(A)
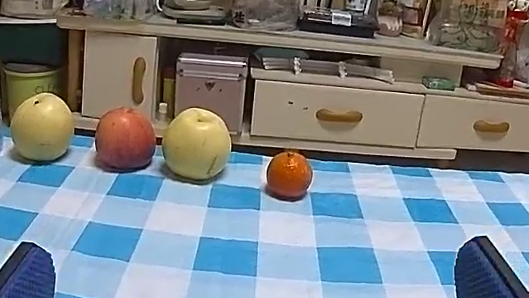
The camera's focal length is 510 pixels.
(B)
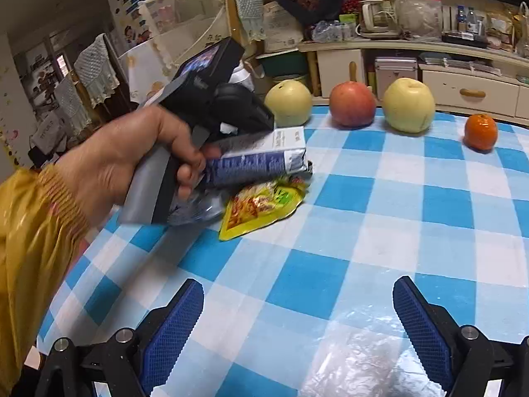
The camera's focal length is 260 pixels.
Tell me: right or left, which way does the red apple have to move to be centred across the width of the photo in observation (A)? right
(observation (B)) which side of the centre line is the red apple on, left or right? right
